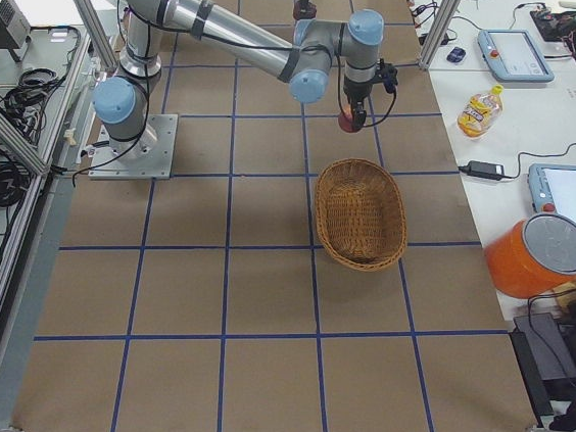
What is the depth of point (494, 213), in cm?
119.6
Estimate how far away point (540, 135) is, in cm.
134.8
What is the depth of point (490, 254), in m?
1.049
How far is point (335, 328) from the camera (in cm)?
95.5
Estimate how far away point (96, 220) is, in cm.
111.2
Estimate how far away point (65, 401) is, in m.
0.875
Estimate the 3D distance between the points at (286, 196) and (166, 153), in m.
0.414
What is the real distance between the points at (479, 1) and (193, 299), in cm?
181.7
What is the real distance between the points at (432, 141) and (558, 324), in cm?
61.2
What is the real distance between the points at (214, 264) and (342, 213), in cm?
39.3
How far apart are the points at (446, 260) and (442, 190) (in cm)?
22.9
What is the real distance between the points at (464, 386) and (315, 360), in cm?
35.4
